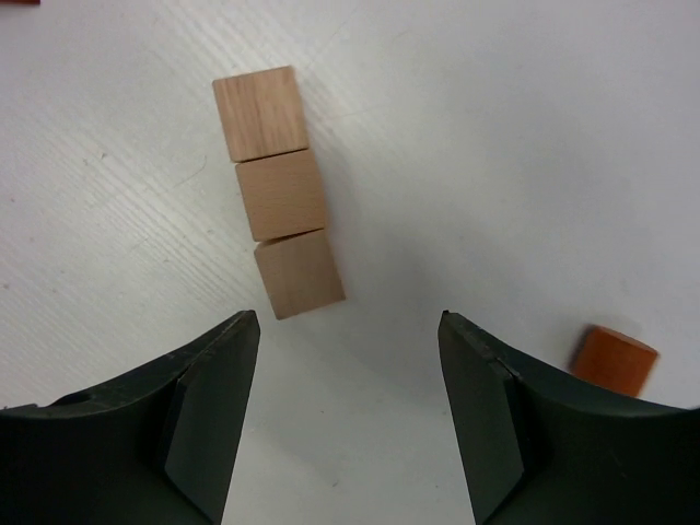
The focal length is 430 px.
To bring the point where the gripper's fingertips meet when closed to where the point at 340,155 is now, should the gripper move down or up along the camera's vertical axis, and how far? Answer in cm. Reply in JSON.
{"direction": "up", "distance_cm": 6.7}

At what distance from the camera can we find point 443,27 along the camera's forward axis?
0.182m

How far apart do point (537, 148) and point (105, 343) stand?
219 millimetres

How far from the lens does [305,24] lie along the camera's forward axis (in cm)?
17.8

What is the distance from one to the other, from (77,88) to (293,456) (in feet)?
0.641

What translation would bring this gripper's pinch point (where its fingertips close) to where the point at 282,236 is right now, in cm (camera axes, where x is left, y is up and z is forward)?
(2.5, 3.0, 2.0)

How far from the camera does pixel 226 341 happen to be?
11.5 centimetres

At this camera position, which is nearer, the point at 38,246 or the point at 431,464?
the point at 38,246

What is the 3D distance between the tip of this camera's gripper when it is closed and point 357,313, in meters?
0.057

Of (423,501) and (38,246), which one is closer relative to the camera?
(38,246)

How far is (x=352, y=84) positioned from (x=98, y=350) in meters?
0.167

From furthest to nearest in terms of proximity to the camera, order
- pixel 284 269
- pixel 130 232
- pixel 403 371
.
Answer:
pixel 403 371 > pixel 130 232 > pixel 284 269

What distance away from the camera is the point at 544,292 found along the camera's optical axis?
21.1cm

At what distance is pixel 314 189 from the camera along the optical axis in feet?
0.536

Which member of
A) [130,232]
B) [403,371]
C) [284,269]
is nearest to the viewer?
[284,269]

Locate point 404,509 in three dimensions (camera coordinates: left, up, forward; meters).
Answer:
(-0.031, -0.134, 0.230)

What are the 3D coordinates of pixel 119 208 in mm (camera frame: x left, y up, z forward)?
(99, 23, 187)

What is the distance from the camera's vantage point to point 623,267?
21.2 centimetres

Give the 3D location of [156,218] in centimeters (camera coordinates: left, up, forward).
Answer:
(8.3, 1.9, 18.9)

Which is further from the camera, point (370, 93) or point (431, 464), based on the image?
point (431, 464)

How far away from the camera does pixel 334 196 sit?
0.193m

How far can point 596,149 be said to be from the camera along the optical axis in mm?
198

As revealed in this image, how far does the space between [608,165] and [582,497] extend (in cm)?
18.4

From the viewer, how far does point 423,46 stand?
0.601 ft

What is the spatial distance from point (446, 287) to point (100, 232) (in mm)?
159

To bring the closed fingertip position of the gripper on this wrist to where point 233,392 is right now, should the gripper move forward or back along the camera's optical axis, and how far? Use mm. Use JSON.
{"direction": "back", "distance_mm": 28}

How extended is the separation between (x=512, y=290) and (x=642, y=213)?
73mm
